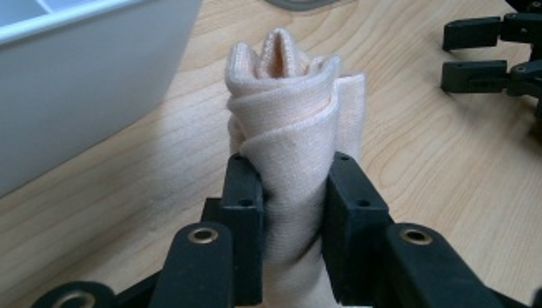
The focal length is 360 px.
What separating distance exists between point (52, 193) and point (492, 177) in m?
0.264

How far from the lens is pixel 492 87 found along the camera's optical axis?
10.12 inches

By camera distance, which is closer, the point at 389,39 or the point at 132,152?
the point at 132,152

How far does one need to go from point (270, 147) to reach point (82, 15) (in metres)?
0.052

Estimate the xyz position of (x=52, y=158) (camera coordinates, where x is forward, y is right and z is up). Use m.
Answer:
(0.126, -0.079, -0.002)

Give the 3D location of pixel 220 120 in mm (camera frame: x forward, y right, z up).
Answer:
(180, -26, 17)

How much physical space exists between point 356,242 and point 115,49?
82 millimetres

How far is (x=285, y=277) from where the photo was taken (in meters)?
0.091

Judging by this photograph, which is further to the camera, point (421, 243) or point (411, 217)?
point (411, 217)

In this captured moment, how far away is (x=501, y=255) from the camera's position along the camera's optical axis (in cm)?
21.7

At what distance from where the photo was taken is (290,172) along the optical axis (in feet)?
0.278

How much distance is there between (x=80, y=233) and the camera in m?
0.128

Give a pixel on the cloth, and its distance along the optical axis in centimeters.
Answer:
(291, 149), 8.3 centimeters

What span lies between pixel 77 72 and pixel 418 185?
18.9cm

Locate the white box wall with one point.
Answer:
[25,117]

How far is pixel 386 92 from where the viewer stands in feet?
0.823

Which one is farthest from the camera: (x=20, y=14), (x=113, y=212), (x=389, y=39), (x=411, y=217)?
(x=389, y=39)

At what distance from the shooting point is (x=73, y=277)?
120 millimetres

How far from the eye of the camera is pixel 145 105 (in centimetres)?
15.1
